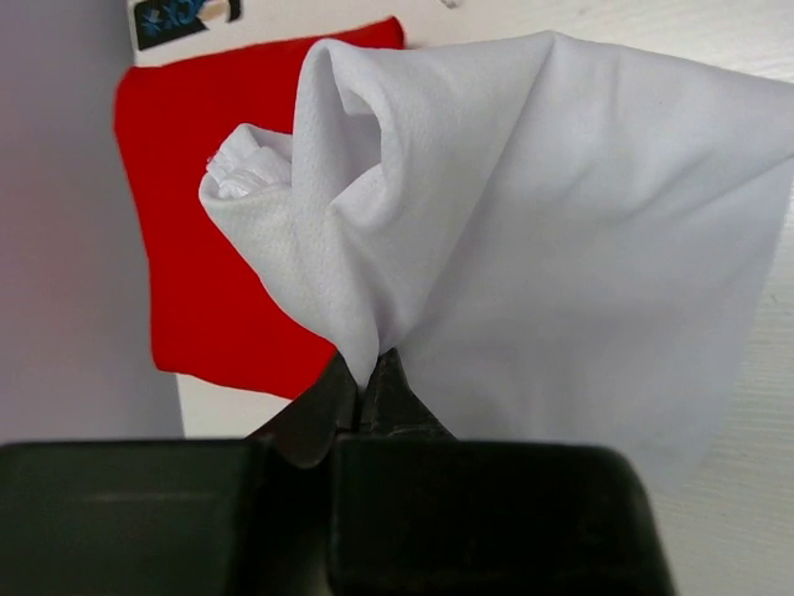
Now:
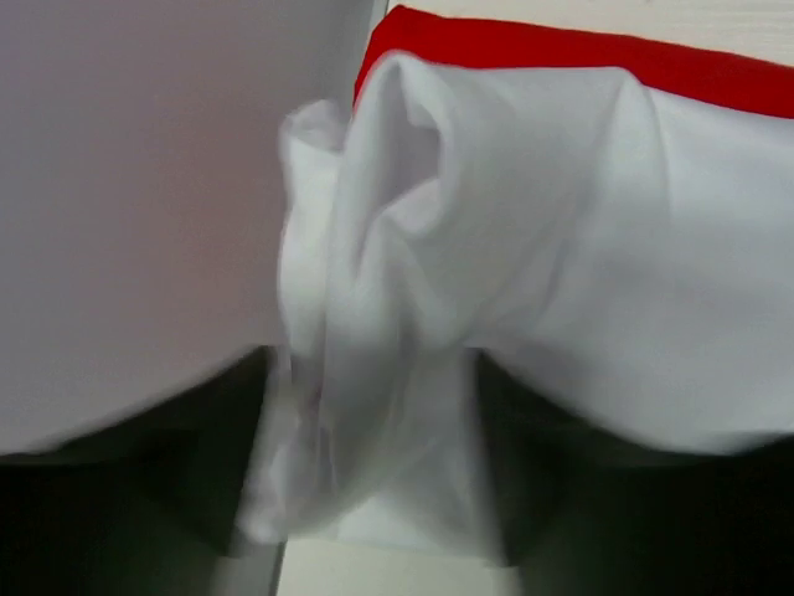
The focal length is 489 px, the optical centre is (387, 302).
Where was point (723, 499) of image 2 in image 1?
on the gripper
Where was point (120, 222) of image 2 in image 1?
out of view
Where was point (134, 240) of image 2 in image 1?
out of view
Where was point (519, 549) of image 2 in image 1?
on the gripper
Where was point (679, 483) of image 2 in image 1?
on the gripper
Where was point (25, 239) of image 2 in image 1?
out of view
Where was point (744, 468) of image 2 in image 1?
on the gripper
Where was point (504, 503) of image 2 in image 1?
on the gripper
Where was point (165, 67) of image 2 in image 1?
out of view
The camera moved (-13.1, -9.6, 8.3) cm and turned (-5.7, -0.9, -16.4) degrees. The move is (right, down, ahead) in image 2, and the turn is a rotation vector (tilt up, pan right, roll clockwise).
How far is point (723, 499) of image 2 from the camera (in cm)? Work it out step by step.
In image 1: it moves with the camera, so can't triangulate
Estimated depth ≈ 3.6 cm
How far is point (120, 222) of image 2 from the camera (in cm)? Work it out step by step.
In image 1: out of view, so can't triangulate
Estimated depth ≈ 23.6 cm
